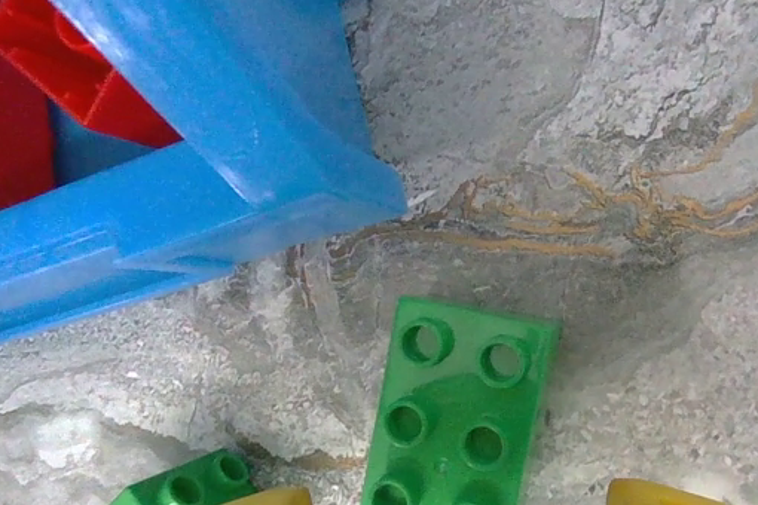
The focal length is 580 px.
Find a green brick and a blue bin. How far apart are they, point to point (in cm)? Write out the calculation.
Green brick: at (467, 369), depth ≈ 11.3 cm
Blue bin: at (222, 24), depth ≈ 6.3 cm
Gap in the image plane ≈ 5.2 cm
Depth gap = 11.3 − 6.3 = 5.0 cm
Straight-line distance = √(gap in the image plane² + depth gap²) = √(5.2² + 5.0²) = 7.2 cm
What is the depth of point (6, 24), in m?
0.11
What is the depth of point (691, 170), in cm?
12.0
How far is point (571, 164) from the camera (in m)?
0.13
